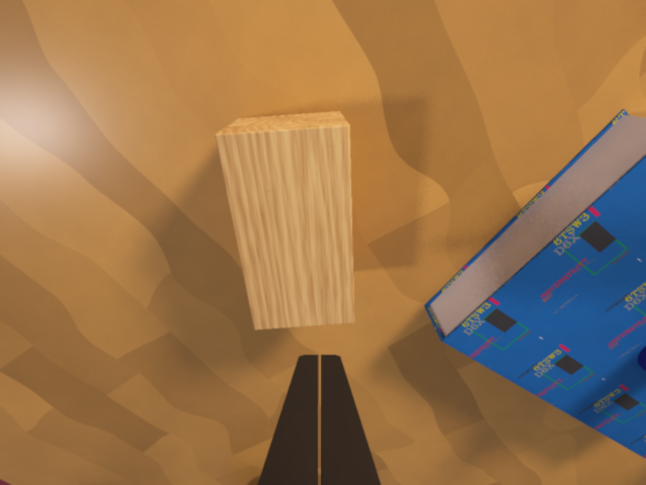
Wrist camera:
In which direction and by how much should the end effector translate sideways to align with the book seen at [566, 290]? Answer: 124 millimetres to the right
In which direction and by how much should the end effector translate sideways to align with the block seen at [292, 216]? Answer: 11 millimetres to the left
In which direction and by how much should the end effector translate sideways to align with the point at [290, 11]? Answer: 12 millimetres to the left
In which direction and by how much should the end effector translate sideways to align with the point at [66, 58]? Answer: 108 millimetres to the left
In which direction and by how much should the end effector translate sideways to align with the point at [92, 110]? Answer: 103 millimetres to the left
What forward advance puts the fingertips level with the book seen at [566, 290]? Answer: 47 millimetres
Does the TCP fall short of the block seen at [292, 216] after 77 millimetres along its heading? Answer: no
